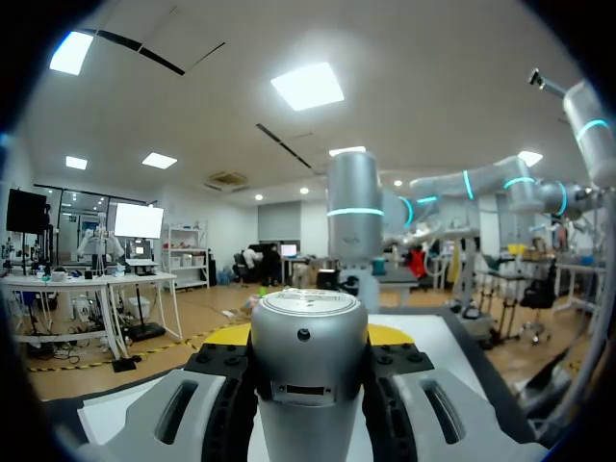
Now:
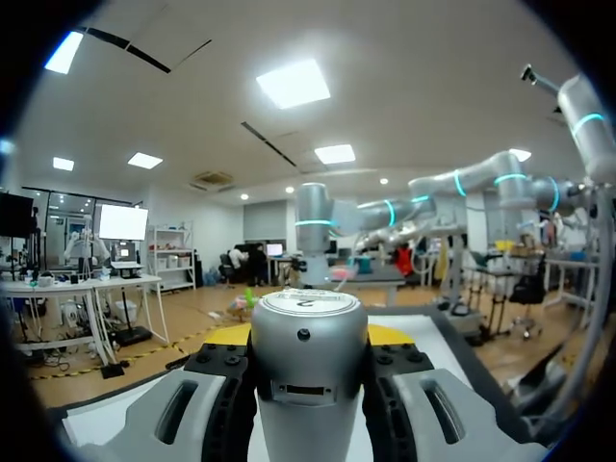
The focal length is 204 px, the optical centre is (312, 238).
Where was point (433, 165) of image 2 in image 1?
[446, 166]
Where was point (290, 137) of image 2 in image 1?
[304, 138]
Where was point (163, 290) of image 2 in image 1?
[177, 287]
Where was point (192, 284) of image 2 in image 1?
[206, 283]
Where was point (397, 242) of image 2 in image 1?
[411, 244]
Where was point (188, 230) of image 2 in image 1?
[202, 229]
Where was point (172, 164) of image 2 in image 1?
[186, 164]
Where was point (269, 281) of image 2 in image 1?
[283, 281]
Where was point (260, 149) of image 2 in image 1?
[275, 150]
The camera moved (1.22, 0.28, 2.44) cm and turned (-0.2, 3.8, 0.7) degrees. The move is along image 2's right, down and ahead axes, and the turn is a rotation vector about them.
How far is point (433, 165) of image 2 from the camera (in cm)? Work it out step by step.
Match in image 1: (446, 166)
Lens distortion: too large to triangulate
Depth by eye ≈ 342.0 cm
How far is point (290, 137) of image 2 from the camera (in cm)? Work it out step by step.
Match in image 1: (304, 138)
Lens distortion: too large to triangulate
Depth by eye ≈ 273.5 cm
